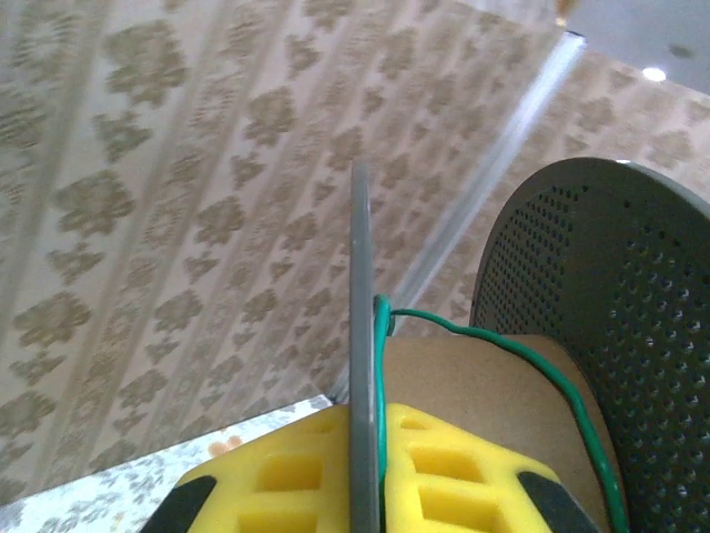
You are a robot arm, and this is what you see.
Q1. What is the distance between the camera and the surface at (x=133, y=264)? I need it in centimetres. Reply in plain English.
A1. The depth of the surface at (x=133, y=264) is 46 centimetres.

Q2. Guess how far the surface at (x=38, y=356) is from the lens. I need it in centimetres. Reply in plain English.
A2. Seen from the camera, the surface at (x=38, y=356) lies at a depth of 44 centimetres.

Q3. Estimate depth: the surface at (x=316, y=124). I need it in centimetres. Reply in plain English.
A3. The range from the camera to the surface at (x=316, y=124) is 52 centimetres.

